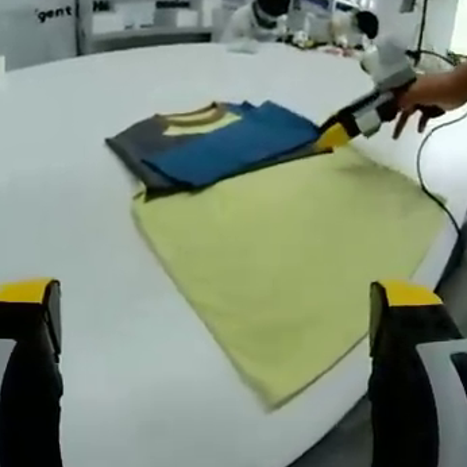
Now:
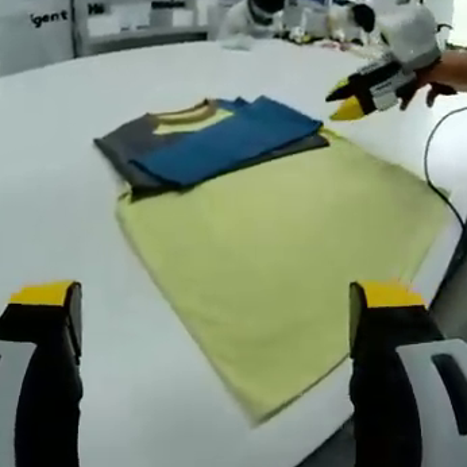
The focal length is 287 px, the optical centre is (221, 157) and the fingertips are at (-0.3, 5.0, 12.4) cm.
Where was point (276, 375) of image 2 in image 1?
[288, 364]
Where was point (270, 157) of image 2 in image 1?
[277, 161]
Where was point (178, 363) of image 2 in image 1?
[192, 353]
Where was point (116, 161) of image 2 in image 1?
[128, 161]
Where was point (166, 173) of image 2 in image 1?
[178, 174]
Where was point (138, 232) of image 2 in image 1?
[153, 230]
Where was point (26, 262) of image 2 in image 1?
[36, 258]
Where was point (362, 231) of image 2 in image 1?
[364, 234]
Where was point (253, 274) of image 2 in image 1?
[264, 272]
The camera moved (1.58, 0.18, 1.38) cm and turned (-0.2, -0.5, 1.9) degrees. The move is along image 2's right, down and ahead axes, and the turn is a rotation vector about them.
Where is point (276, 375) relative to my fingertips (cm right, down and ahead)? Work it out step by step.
Same point in image 1: (288, 364)
Lens distortion: too large to triangulate
Depth ≈ 14.4 cm
Right of the camera ≈ 3.6 cm
Down from the camera ≈ 14.2 cm
From the fingertips = (right, down, depth) − fingertips = (3.6, 14.2, 14.4) − (-0.3, 5.0, 12.4) = (3.9, 9.2, 2.0) cm
Would closing now pinch that exact spot? no
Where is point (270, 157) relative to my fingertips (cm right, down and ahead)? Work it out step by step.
Same point in image 1: (277, 161)
Lens distortion: small
With the camera's turn undone = (277, 161) rotated by (0.2, 0.5, -1.9) degrees = (280, 158)
Parallax in x = 280 − 270 = 10 px
Pixels from centre = 280 − 221 = 59 px
Depth = (focal length × move right − pixels from centre × move ahead) / parallax = (287 × 1.58 − 59 × 1.38) / 10 = (453.46 − 81.42) / 10 = 372.04 / 10 = 37.2 cm
Right of the camera = (x − centre x) × depth / focal length = (270 − 221) × 37.2 / 287 = 6.4 cm
Down from the camera = (y − centre y) × depth / focal length = (157 − 157) × 37.2 / 287 = 0.0 cm
From the fingertips = (right, down, depth) − fingertips = (6.4, 0.0, 37.2) − (-0.3, 5.0, 12.4) = (6.7, -5.0, 24.8) cm
Would closing now pinch that exact spot? no
